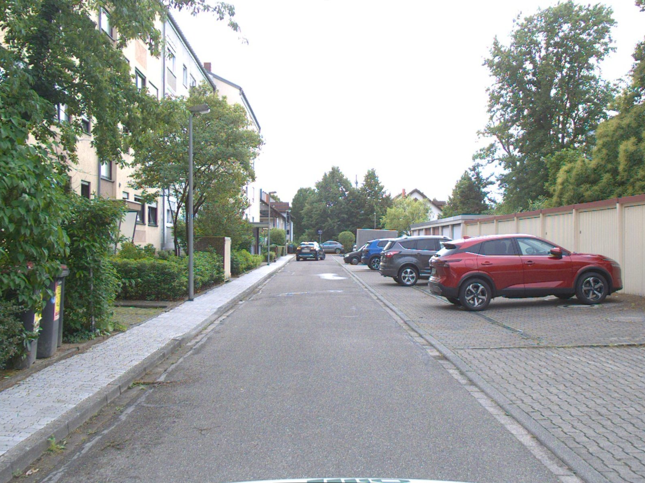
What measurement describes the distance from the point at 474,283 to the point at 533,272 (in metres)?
1.36

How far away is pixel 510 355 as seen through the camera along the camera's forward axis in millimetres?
8532

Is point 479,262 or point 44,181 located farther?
point 479,262

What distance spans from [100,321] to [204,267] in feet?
28.5

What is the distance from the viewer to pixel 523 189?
51.3m

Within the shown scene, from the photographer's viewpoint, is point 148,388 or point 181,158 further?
point 181,158

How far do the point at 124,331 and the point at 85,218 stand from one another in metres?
2.08

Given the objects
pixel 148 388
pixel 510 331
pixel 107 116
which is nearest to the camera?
pixel 148 388

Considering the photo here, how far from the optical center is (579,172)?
24.6 meters

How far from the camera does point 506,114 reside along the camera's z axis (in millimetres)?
50933

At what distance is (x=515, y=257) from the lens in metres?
14.7

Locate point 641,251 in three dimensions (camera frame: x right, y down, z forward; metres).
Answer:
(7.84, 0.23, 16.00)

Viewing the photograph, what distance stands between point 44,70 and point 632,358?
9095mm

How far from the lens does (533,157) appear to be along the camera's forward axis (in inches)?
1954

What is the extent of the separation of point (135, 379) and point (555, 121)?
51238mm

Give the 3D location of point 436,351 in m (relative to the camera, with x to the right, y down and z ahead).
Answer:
(1.61, 1.47, 9.16)

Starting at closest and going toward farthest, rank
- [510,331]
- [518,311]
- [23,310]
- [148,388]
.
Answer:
[23,310] < [148,388] < [510,331] < [518,311]

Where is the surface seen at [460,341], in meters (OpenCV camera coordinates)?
(2.08, 1.44, 9.79)

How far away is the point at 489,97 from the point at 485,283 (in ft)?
129

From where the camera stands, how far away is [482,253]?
1496 cm

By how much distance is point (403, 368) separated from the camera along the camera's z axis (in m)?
7.81

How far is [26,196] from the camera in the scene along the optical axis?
19.9 ft

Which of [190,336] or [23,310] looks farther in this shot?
[190,336]
